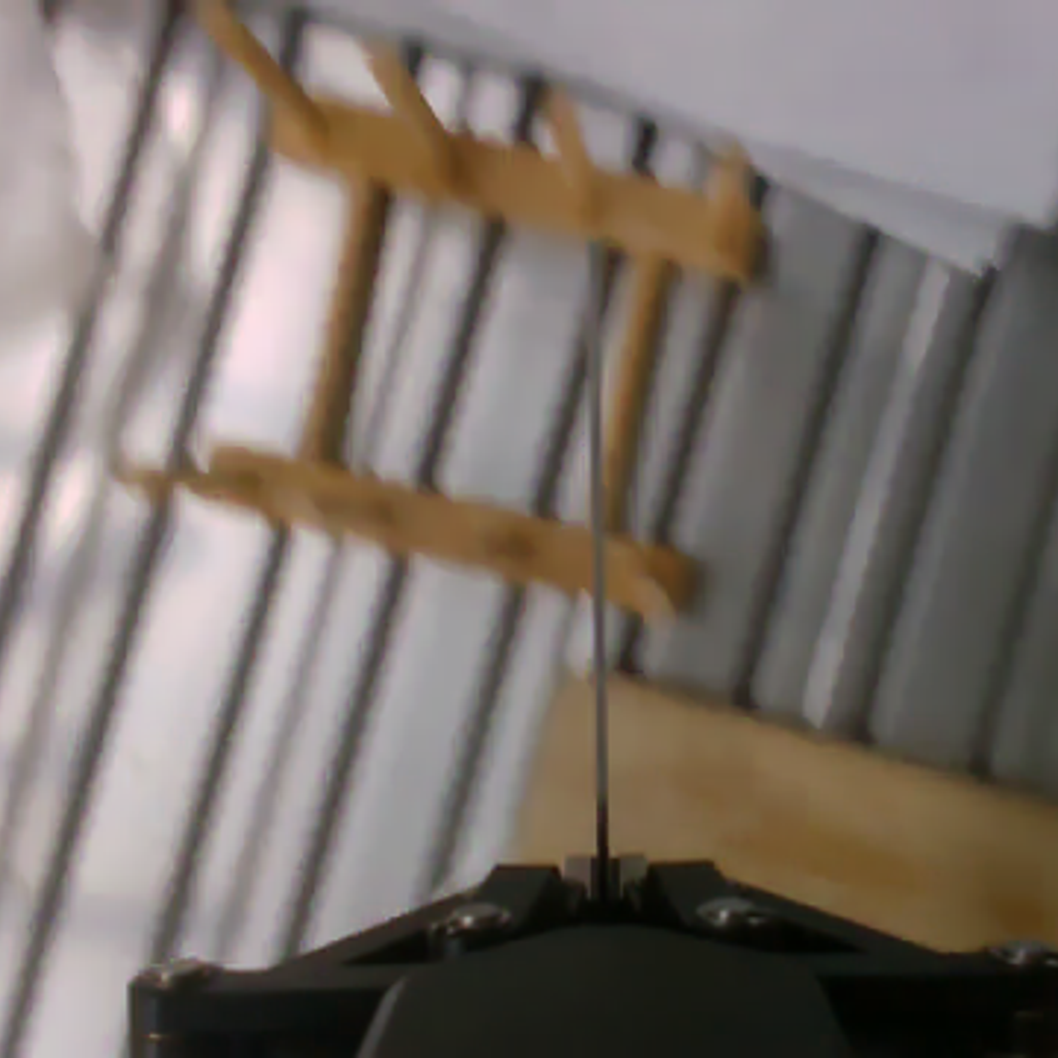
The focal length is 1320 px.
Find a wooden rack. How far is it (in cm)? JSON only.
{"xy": [395, 151], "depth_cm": 41.4}
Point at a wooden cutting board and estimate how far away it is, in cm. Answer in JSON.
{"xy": [936, 856], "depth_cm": 41.0}
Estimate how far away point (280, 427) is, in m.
0.429
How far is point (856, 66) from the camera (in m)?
0.419
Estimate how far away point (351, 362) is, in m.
0.428
